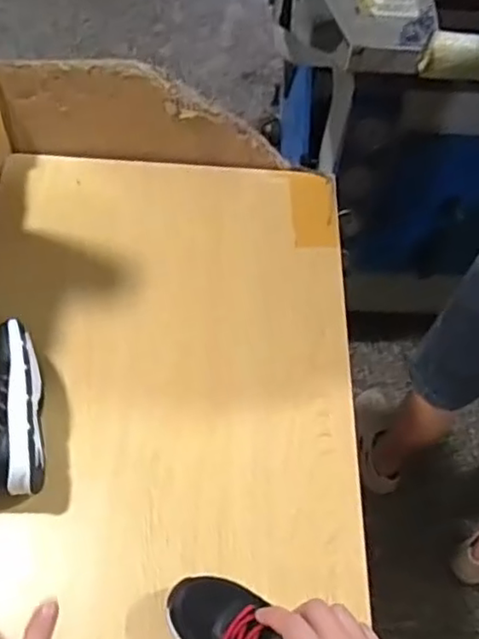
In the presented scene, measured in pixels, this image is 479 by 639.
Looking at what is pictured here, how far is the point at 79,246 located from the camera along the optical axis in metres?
0.856

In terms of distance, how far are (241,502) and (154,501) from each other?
9.2cm

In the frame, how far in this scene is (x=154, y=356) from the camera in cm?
76.0

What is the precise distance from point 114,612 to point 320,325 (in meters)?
0.419

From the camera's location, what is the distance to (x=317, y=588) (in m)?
0.611

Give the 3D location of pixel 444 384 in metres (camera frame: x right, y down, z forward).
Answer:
(0.346, 0.113, 1.103)

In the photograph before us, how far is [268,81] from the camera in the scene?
7.746 feet

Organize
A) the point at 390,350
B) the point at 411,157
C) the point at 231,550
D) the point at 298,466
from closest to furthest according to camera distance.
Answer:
the point at 231,550 → the point at 298,466 → the point at 411,157 → the point at 390,350

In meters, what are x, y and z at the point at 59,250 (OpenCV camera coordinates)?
(-0.239, -0.089, 0.852)

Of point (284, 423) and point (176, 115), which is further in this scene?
point (176, 115)

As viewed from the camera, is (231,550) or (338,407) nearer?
(231,550)

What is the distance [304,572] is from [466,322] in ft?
1.757

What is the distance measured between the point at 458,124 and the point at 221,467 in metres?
0.890

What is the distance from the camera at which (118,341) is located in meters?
0.768

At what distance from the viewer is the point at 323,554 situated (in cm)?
63.5

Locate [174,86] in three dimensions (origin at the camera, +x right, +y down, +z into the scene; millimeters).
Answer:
(-89, -309, 901)

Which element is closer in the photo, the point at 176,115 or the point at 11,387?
the point at 11,387

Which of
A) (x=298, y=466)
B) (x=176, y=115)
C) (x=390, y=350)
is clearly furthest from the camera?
(x=390, y=350)

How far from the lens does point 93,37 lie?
2.551 m

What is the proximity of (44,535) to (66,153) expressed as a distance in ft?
1.851

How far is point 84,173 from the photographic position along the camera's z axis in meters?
0.921

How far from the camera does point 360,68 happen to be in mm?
1181

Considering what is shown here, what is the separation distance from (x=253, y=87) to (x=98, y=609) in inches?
82.58
